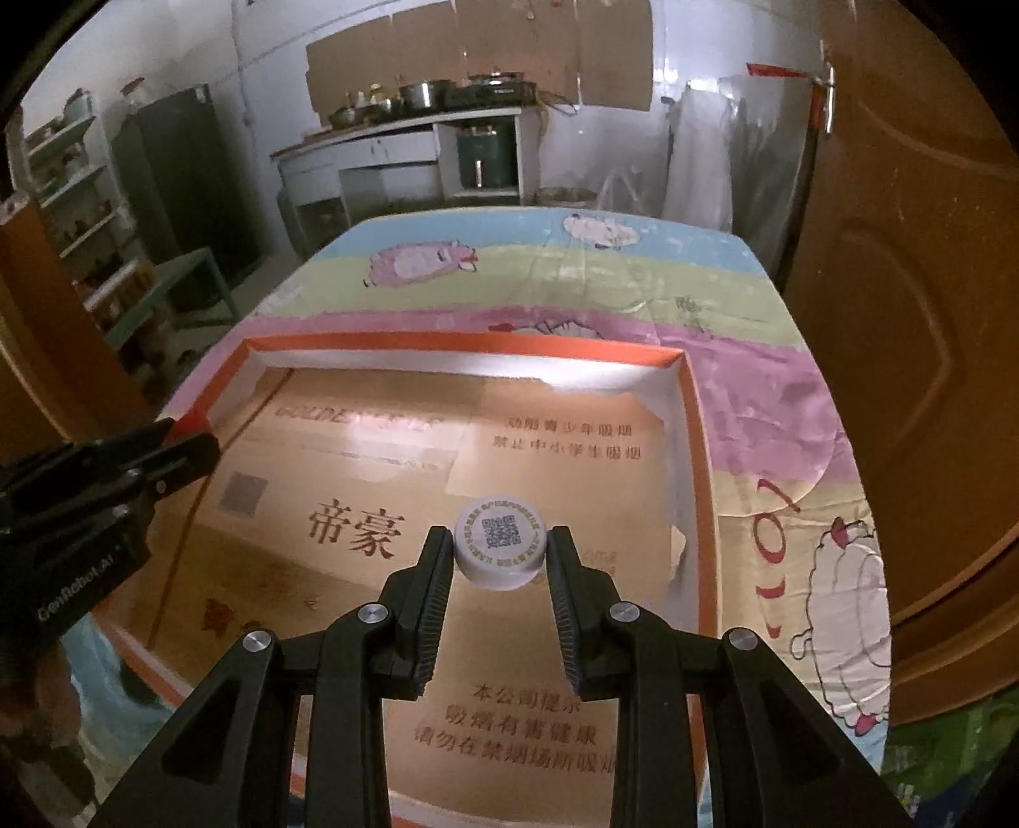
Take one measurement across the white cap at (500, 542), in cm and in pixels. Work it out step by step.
True size ≈ 3.0 cm
Edges: (500, 495), (500, 590)
Apparent size = 590 - 495 = 95 px
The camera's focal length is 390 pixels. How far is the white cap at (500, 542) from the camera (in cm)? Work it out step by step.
Depth = focal length * true size / apparent size = 390 * 3.0 / 95 = 12.3 cm
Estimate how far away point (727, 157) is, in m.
0.834
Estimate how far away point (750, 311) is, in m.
0.277
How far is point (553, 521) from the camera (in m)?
0.165
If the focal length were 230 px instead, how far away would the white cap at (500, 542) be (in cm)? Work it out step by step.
Depth = focal length * true size / apparent size = 230 * 3.0 / 95 = 7.3 cm
